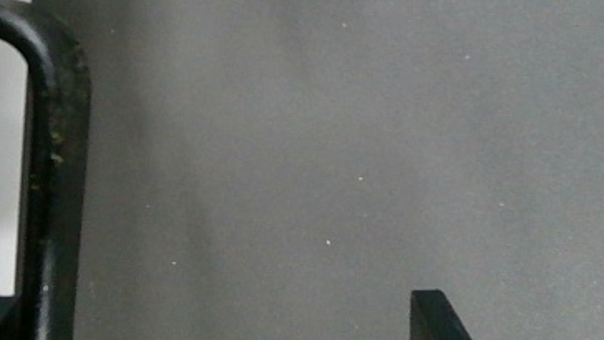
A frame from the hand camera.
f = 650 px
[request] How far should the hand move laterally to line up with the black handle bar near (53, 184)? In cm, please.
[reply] 3 centimetres to the left
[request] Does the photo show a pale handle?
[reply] no
